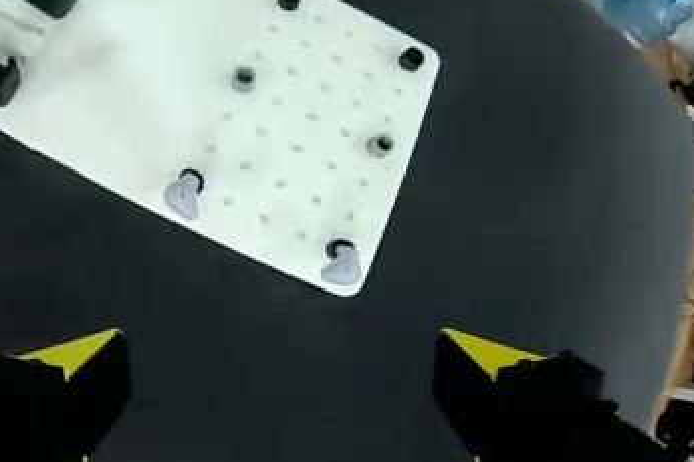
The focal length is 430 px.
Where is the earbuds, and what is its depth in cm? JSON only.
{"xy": [184, 194], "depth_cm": 17.2}
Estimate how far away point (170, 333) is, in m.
0.196
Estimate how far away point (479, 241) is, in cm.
24.0
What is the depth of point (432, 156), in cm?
24.3
